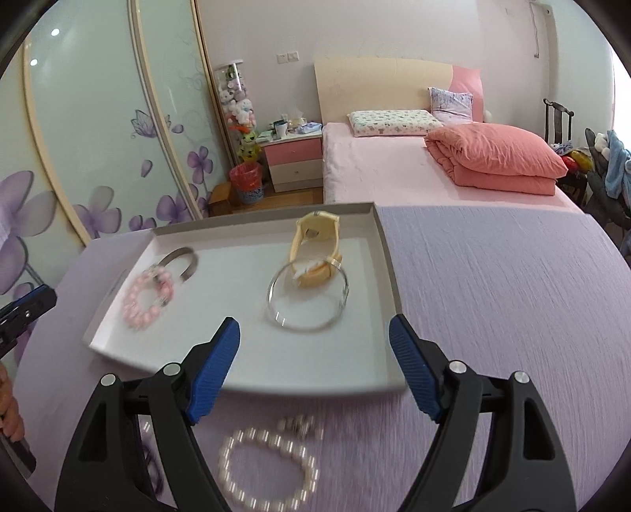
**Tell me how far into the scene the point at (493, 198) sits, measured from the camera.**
The depth is 32.4 in.

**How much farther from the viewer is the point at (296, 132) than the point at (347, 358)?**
My estimate is 60.4 in.

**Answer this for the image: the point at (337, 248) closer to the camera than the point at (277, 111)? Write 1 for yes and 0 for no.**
1

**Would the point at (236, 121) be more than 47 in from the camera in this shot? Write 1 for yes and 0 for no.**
1

